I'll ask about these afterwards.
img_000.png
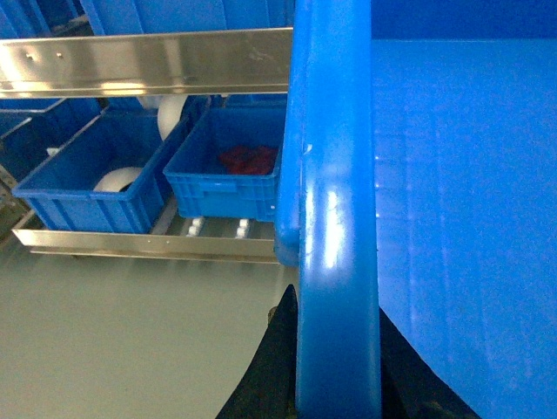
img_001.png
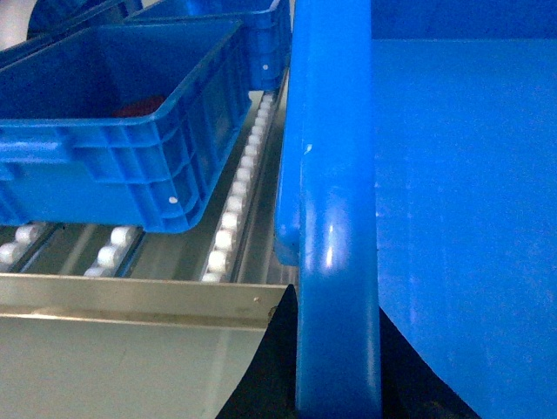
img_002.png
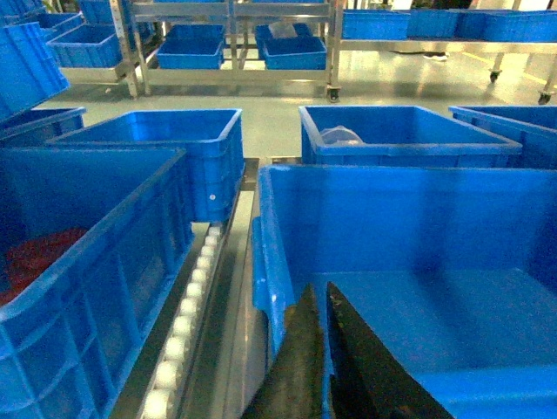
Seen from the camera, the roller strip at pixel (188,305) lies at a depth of 47.2 centimetres.
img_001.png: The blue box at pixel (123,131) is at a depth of 36.0 centimetres.
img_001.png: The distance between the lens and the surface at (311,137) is 7.2 centimetres.
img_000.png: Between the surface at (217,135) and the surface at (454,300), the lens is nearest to the surface at (454,300).
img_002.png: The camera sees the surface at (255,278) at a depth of 26.7 centimetres.
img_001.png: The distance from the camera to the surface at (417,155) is 25.6 centimetres.
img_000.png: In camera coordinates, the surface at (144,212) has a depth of 101.7 centimetres.
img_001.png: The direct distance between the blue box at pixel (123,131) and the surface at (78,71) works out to 43.9 centimetres.
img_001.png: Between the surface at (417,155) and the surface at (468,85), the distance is 8.2 centimetres.
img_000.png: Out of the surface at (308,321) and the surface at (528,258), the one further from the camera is the surface at (528,258).
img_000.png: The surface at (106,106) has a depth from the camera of 139.1 centimetres.
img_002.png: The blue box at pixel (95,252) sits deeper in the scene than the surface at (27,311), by 8.2 centimetres.
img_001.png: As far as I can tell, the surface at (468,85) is 27.9 centimetres from the camera.
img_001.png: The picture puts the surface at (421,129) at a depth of 26.4 centimetres.
